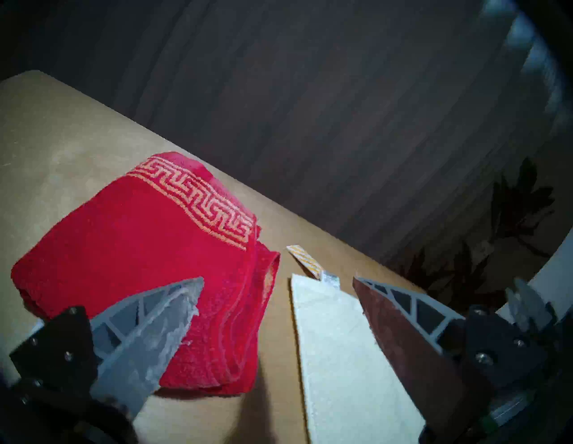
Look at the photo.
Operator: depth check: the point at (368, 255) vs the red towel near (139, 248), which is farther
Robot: the point at (368, 255)
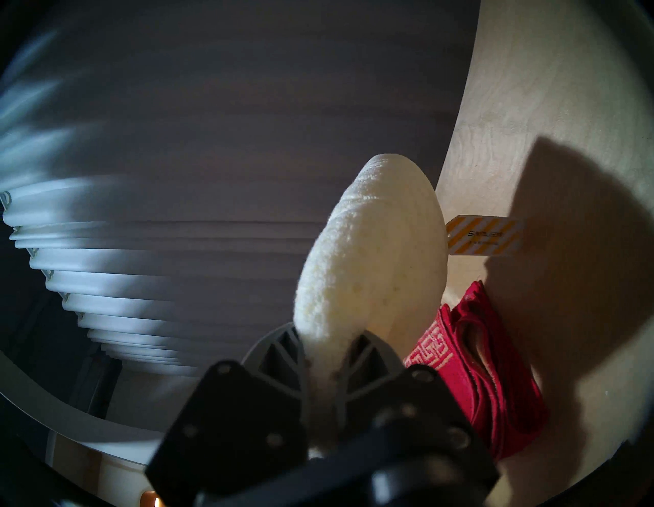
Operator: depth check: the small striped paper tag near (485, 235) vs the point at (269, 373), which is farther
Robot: the small striped paper tag near (485, 235)
